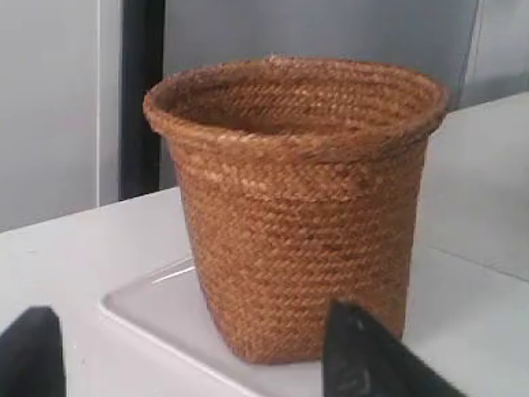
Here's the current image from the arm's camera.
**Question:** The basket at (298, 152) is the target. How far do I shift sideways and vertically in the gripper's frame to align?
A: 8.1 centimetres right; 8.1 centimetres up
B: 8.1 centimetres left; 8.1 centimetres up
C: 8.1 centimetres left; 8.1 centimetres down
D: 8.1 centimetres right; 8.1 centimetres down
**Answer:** D: 8.1 centimetres right; 8.1 centimetres down

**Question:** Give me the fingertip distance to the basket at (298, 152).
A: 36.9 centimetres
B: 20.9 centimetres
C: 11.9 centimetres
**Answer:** A: 36.9 centimetres

